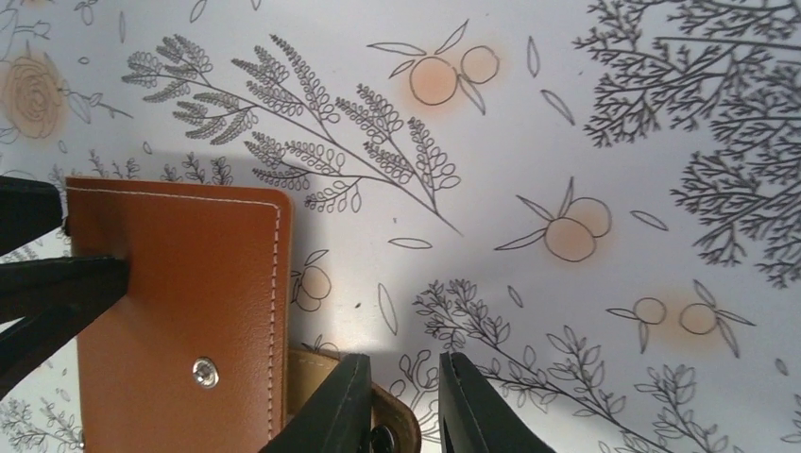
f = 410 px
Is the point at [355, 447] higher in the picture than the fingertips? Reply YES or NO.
NO.
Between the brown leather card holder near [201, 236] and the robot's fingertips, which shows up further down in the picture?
The robot's fingertips.
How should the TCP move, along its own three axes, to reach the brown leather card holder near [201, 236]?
56 mm to the left / 24 mm up / 23 mm forward.
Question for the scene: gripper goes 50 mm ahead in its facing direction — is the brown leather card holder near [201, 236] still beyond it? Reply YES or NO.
NO.
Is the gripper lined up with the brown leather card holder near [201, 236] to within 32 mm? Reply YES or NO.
NO.
